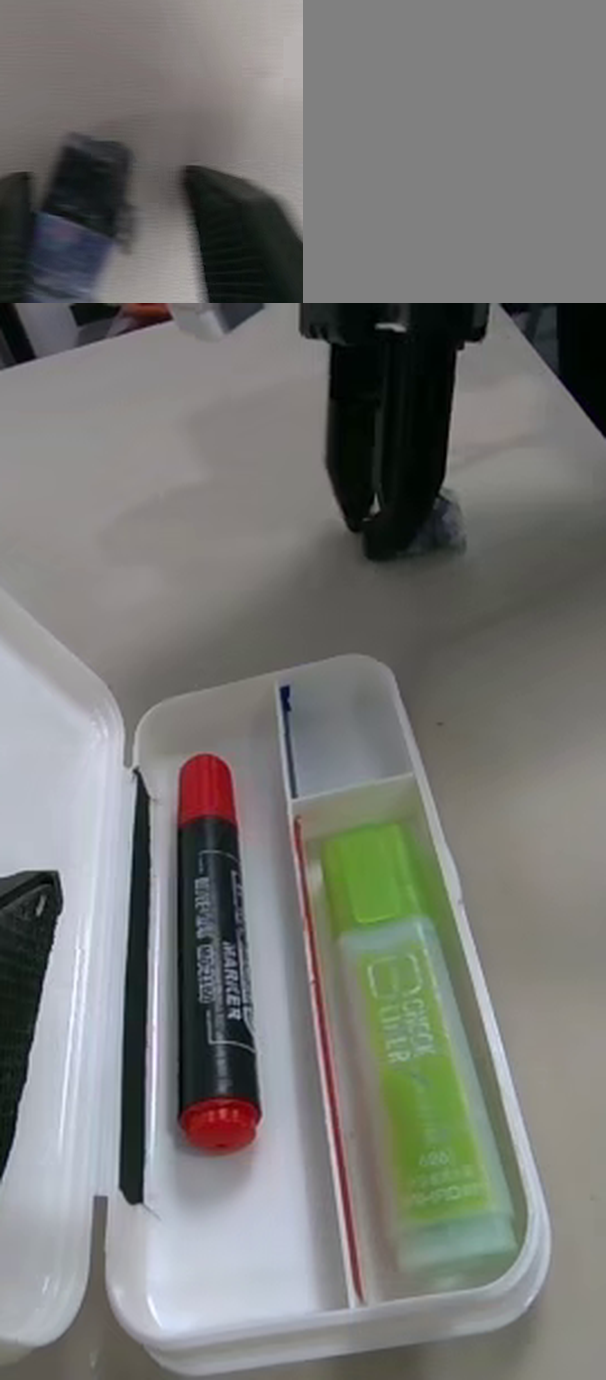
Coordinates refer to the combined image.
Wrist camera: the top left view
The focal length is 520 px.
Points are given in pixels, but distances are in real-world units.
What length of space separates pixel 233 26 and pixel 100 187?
4.2 centimetres

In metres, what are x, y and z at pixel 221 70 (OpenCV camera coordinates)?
(0.014, -0.017, 0.108)

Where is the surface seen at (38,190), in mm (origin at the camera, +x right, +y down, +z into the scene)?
(-25, 9, 110)

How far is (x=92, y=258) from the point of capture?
0.305ft

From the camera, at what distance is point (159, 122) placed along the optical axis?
110mm

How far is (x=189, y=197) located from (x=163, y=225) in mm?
21

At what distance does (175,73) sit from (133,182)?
0.025 meters

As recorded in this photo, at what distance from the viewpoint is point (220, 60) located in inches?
4.25

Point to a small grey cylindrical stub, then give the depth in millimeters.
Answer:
(76,225), 92 millimeters

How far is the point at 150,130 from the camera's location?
11.1 centimetres

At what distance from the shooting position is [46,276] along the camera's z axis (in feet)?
0.296

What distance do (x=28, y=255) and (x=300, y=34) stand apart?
0.223ft

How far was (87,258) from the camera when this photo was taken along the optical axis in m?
0.092

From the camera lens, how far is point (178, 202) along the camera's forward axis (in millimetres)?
112

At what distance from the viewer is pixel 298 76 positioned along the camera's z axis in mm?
108
